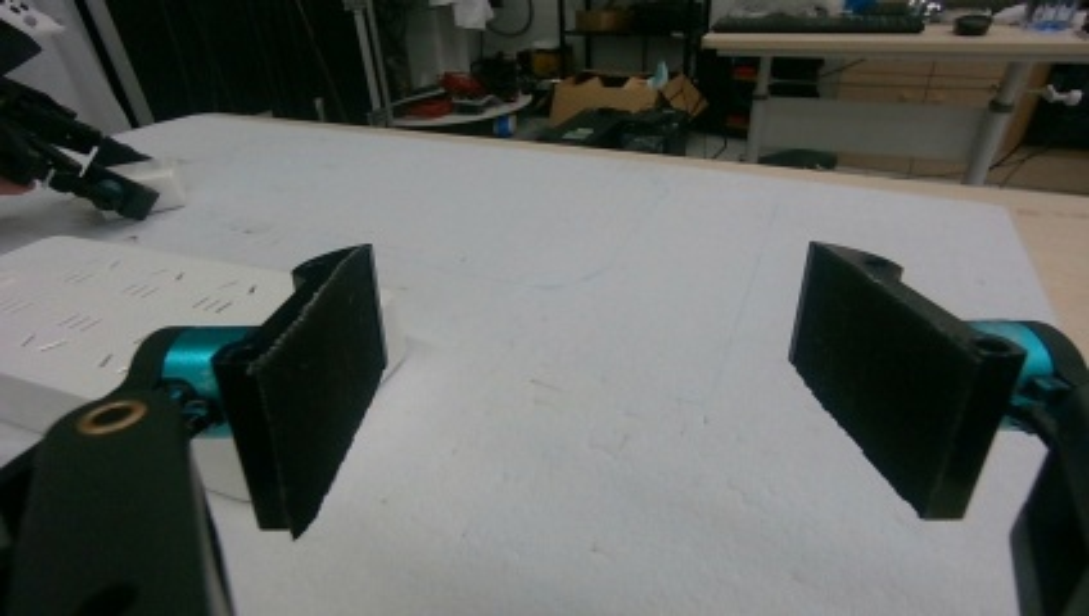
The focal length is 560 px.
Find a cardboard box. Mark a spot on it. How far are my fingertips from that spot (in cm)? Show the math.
Where the fingertips would meet: pixel (588, 339), depth: about 11.2 cm
Cardboard box: pixel (592, 91), depth: about 256.0 cm
Ahead = object depth - fingertip depth = 256.0 - 11.2 = 244.8 cm
Right of the fingertips: about 21.1 cm
Down from the fingertips: about -99.7 cm
Straight-line distance = sqrt(ahead^2 + right^2 + down^2) = sqrt(244.8^2 + 21.1^2 + (-99.7)^2) = 265.2 cm
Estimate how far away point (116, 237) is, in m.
0.360
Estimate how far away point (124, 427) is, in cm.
6.0
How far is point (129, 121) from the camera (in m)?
1.658
